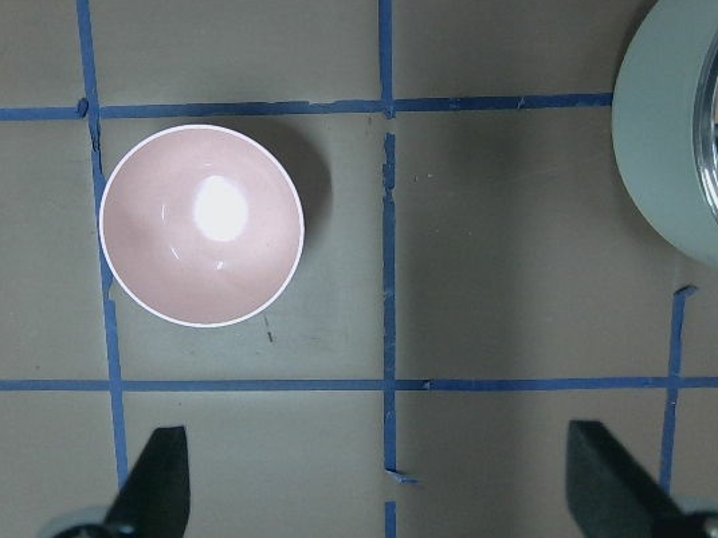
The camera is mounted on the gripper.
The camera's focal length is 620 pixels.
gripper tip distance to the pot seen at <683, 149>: 31.5 centimetres
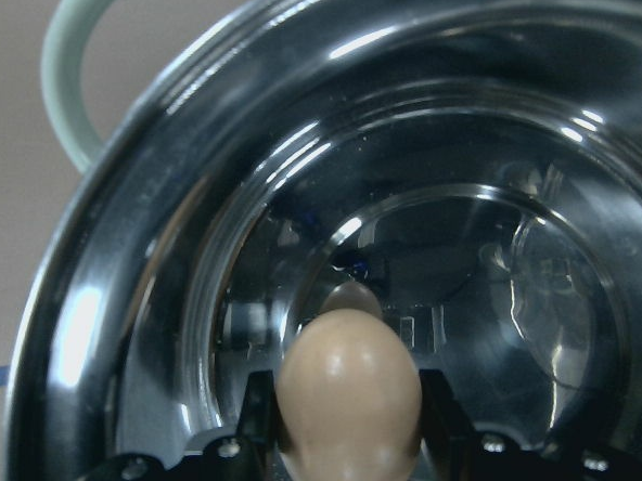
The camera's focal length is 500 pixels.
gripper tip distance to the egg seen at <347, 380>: 3.1 centimetres
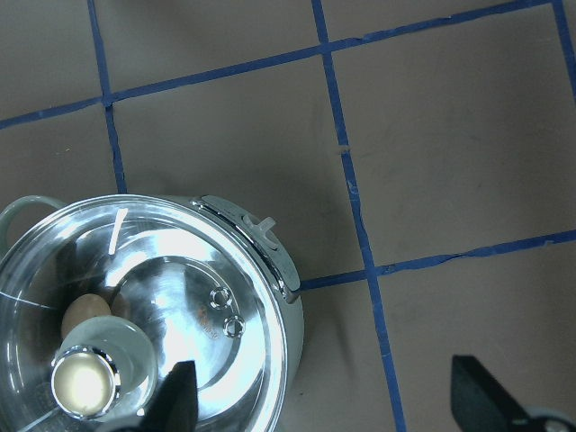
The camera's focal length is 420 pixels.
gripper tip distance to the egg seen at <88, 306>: 29.7 centimetres
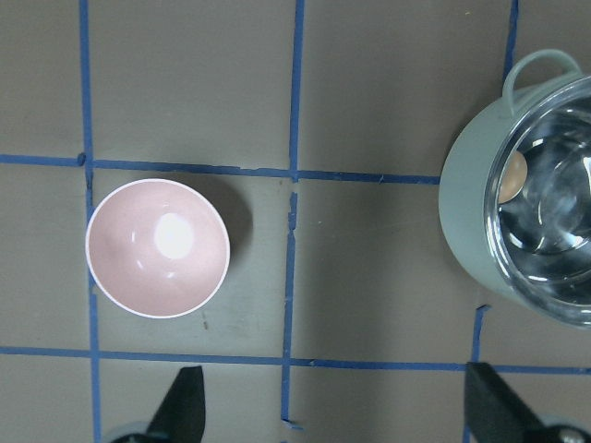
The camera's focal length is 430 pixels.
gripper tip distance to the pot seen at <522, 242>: 40.5 centimetres
